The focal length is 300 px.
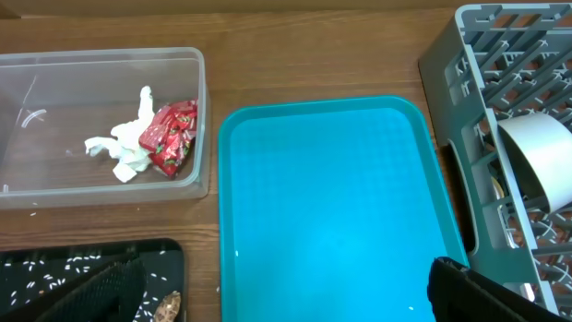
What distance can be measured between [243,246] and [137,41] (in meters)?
0.39

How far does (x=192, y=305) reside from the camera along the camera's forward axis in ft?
1.19

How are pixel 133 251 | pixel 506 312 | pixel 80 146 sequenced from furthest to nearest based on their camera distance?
pixel 80 146
pixel 133 251
pixel 506 312

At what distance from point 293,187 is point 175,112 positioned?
18.6 cm

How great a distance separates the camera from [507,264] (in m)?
0.32

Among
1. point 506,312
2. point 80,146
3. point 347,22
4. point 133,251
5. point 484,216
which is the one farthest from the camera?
point 347,22

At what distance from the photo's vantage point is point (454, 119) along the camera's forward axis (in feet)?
1.33

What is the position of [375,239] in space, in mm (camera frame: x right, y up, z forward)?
(116, -102, 388)

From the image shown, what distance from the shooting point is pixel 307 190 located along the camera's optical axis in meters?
0.41

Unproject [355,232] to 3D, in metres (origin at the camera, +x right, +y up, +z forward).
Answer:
(0.091, -0.094, 0.391)

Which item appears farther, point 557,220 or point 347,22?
point 347,22

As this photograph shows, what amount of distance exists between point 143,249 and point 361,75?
41.0 centimetres

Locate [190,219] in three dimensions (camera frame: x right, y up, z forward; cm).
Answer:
(-12.7, -7.8, 40.0)

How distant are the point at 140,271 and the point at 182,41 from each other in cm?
50.0

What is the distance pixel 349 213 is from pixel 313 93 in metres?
0.20

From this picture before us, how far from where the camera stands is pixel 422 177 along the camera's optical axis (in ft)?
1.38

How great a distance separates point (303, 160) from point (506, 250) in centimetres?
26.0

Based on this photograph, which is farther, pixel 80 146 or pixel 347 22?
pixel 347 22

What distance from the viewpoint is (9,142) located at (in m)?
0.44

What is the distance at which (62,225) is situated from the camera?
39.6 cm

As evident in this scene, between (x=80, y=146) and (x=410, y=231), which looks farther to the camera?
(x=80, y=146)

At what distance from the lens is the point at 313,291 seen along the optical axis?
0.37 meters

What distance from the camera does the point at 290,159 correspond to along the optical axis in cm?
42.9
